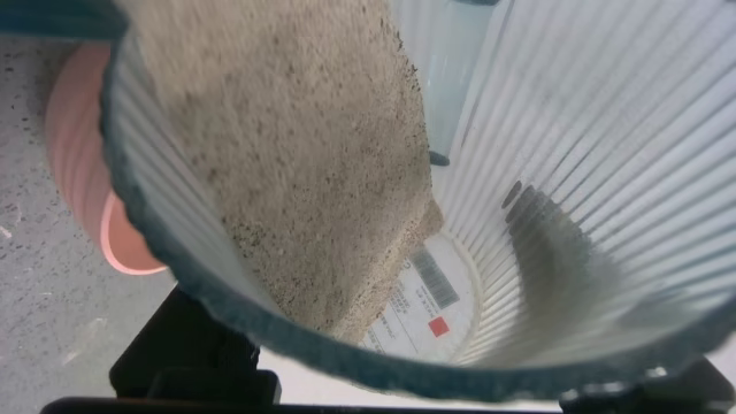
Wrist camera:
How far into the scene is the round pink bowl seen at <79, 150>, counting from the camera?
about 133 mm

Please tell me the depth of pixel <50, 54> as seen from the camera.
about 155 mm

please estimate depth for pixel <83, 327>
about 331 mm

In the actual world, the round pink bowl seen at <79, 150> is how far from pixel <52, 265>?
about 159 mm

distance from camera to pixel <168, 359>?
about 74 mm

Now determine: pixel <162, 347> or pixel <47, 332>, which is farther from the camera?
pixel <47, 332>

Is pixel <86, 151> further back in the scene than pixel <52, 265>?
no

